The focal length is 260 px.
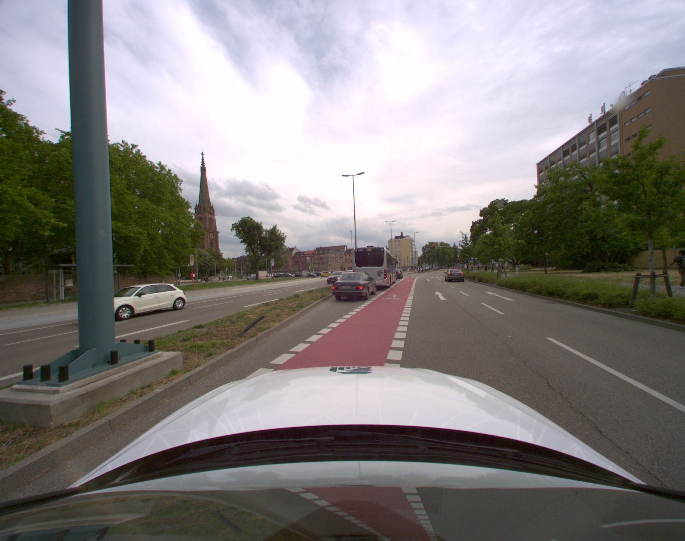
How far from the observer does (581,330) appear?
607 centimetres

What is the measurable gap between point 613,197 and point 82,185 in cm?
1237

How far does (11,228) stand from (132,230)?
11621 mm

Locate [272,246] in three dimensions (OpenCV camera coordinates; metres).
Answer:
(-12.90, -3.85, 44.00)

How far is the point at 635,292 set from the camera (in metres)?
8.50

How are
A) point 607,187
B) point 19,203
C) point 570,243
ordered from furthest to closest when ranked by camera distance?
point 570,243
point 19,203
point 607,187

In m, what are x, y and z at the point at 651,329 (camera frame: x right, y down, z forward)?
(7.02, 1.38, 5.92)

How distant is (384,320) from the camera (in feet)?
25.1

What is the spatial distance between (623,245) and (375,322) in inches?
1188

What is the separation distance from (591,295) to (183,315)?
630 inches

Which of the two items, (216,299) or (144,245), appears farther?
(144,245)

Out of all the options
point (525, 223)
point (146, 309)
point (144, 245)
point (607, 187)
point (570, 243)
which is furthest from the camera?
point (525, 223)

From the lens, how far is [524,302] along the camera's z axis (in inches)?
431

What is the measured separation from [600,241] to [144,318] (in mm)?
37349

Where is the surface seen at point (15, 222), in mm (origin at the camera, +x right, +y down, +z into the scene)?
(-22160, -3047, 17098)

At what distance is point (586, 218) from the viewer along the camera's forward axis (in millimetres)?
23271

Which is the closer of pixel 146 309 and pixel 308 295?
pixel 146 309

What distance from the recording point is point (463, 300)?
12.1m

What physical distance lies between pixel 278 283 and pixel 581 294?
32077 millimetres

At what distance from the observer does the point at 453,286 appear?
21655mm

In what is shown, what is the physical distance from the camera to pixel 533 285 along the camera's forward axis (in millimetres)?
13658

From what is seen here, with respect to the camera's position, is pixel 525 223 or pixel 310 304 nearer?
pixel 310 304

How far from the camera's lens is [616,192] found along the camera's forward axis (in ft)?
25.7
